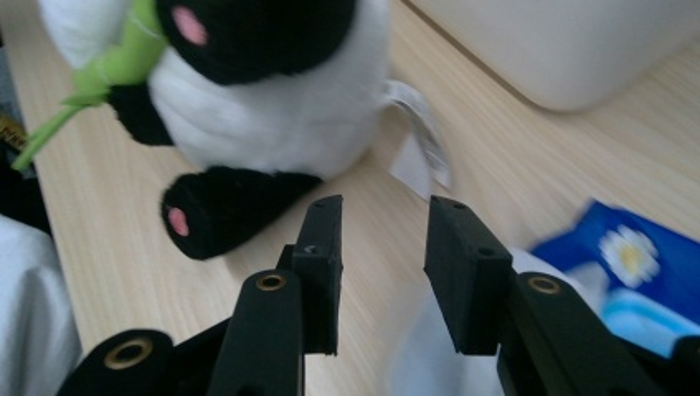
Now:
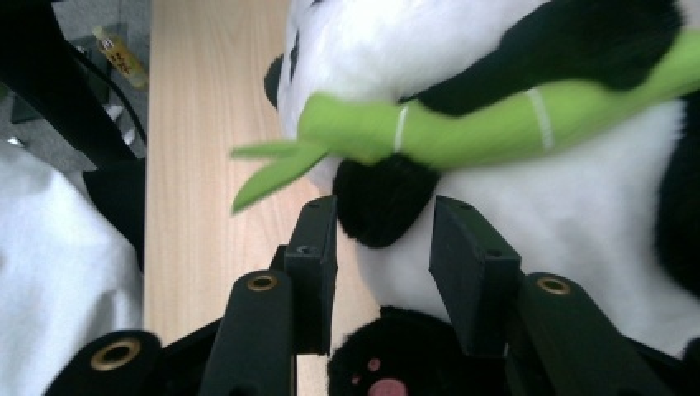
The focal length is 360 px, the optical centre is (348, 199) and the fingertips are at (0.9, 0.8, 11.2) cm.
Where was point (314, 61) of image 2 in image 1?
out of view
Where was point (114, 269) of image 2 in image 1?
[31, 252]
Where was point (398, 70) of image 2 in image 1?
out of view
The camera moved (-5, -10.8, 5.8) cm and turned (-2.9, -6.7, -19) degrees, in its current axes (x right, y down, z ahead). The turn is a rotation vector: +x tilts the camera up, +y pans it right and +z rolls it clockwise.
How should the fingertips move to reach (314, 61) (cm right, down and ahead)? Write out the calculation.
Match in image 1: out of view, so can't triangulate
Depth ~ 13.3 cm
Right of the camera = (x - centre x) * depth / focal length = (314 - 348) * 13.3 / 360 = -1.3 cm
Down from the camera = (y - centre y) * depth / focal length = (61 - 199) * 13.3 / 360 = -5.1 cm
From the fingertips = (right, down, depth) - fingertips = (-1.3, -5.1, 13.3) - (0.9, 0.8, 11.2) = (-2.2, -5.9, 2.1) cm
Between the fingers? no
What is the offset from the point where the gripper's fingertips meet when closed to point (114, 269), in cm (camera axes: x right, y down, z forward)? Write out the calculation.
Match in image 1: (31, 252)
Lens distortion: small
Without the rotation = (31, 252) rotated by (2.9, 6.7, 19) degrees = (101, 140)
Parallax in y = 140 - 269 = -129 px
Pixels from centre = 140 - 199 = -59 px
Depth = (focal length * move down - pixels from centre * move ahead) / parallax = (360 * (-10.8) - (-59) * 5.8) / (-129) = (-3888 - (-342.2)) / (-129) = -3545.8 / (-129) = 27.5 cm
Right of the camera ~ -18.1 cm
Down from the camera ~ 5.5 cm
From the fingertips = (right, down, depth) - fingertips = (-18.1, 5.5, 27.5) - (0.9, 0.8, 11.2) = (-19.0, 4.7, 16.3) cm
Between the fingers? no
